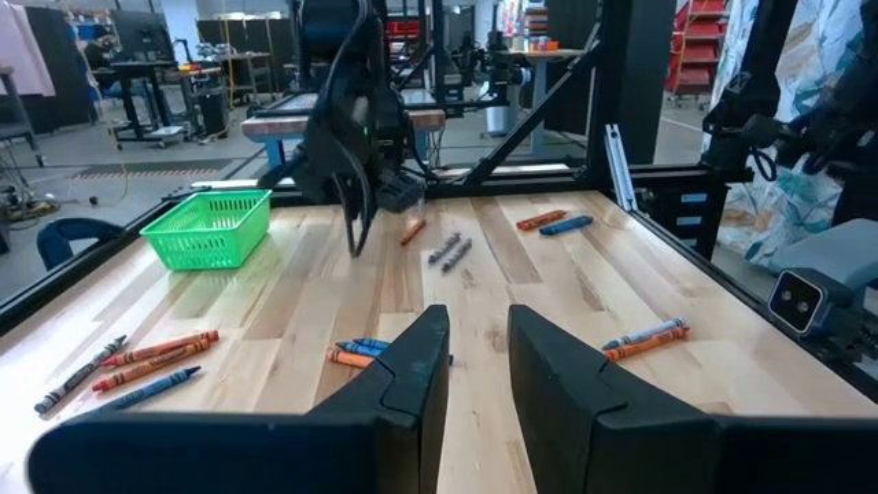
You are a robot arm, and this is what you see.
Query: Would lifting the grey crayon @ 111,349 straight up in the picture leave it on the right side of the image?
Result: no
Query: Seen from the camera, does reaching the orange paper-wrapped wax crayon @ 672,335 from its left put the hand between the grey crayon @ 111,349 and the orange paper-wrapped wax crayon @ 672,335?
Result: yes
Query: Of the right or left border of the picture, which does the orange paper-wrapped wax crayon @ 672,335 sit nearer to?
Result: right
